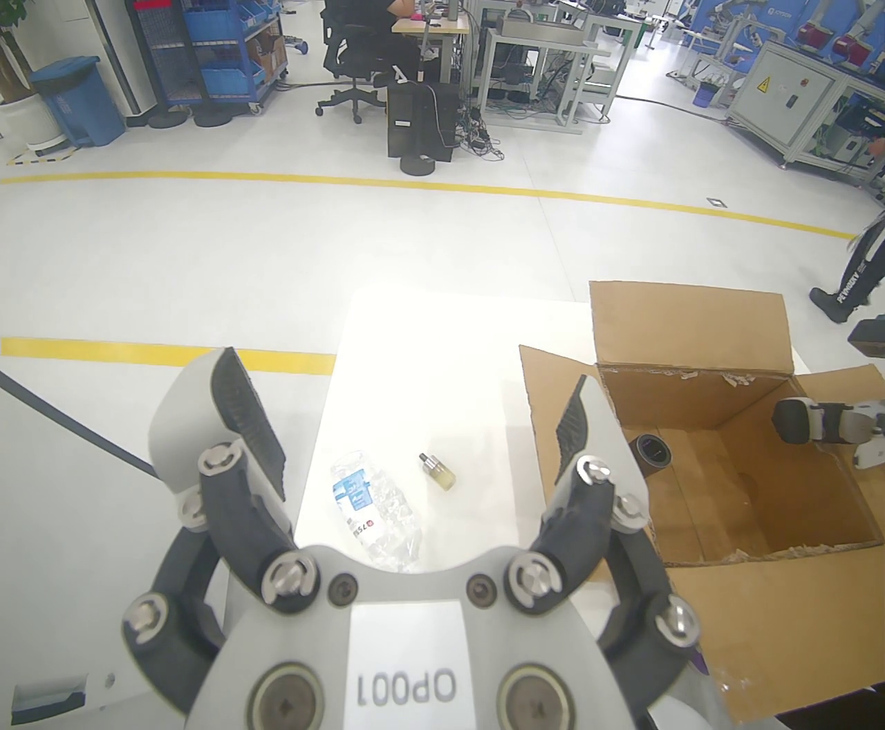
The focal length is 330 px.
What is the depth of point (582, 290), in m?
1.682
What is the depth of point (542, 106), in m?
3.218
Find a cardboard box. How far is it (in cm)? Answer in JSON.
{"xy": [766, 531], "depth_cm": 43.4}
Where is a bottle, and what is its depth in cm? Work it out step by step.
Position in the image: (379, 516)
Endpoints: (350, 529), (404, 497)
Apparent span = √((404 - 350)² + (529 - 497)²) = 63 px
Physical span ≈ 8.1 cm
Distance from the camera = focal length · physical span / apparent span = 330 · 8.1 / 63 = 42.4 cm
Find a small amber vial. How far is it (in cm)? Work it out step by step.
Position in the image: (434, 467)
Endpoints: (420, 453), (452, 485)
Apparent span = √((452 - 420)² + (485 - 453)²) = 45 px
Physical span ≈ 6.5 cm
Distance from the camera = focal length · physical span / apparent span = 330 · 6.5 / 45 = 47.7 cm
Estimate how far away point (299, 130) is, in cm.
257.1
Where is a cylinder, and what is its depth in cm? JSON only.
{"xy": [653, 455], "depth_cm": 46.3}
